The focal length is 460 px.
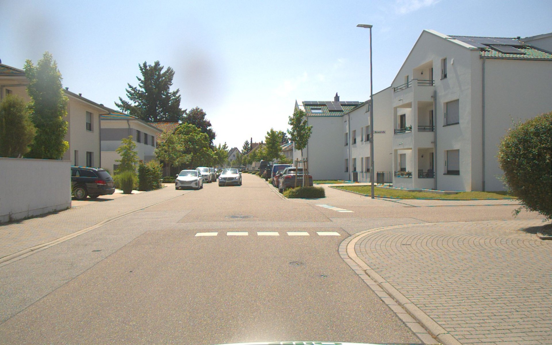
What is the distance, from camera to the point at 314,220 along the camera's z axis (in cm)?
1316

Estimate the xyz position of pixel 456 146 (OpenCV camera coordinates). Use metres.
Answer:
(10.49, -1.31, 27.60)

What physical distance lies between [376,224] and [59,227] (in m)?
8.45

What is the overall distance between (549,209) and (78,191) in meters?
19.5

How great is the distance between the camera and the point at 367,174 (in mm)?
44501

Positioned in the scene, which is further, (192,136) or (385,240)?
(192,136)

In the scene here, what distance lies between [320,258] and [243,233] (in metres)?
3.01

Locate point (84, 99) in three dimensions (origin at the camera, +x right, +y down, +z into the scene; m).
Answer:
(-13.16, -4.47, 31.21)

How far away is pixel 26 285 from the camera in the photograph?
6.28 meters

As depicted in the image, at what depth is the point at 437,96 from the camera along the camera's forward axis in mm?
29869

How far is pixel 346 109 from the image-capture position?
57.1 m

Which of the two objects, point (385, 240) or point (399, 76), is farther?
point (399, 76)

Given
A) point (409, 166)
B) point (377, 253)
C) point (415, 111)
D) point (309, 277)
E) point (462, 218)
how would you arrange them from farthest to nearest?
point (409, 166) → point (415, 111) → point (462, 218) → point (377, 253) → point (309, 277)

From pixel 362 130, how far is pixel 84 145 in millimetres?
26166

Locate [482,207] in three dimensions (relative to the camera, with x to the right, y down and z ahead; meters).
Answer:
(7.43, 1.32, 17.06)

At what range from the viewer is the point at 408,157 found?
34.1 m

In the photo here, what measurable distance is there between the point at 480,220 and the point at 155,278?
1008 cm

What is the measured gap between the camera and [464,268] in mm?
6908

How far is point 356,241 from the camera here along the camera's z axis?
9.63m

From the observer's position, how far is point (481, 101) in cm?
2630

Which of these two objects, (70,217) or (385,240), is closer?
(385,240)

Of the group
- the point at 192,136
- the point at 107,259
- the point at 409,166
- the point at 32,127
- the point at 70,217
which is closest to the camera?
the point at 107,259

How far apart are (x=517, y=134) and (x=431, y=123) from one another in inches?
901
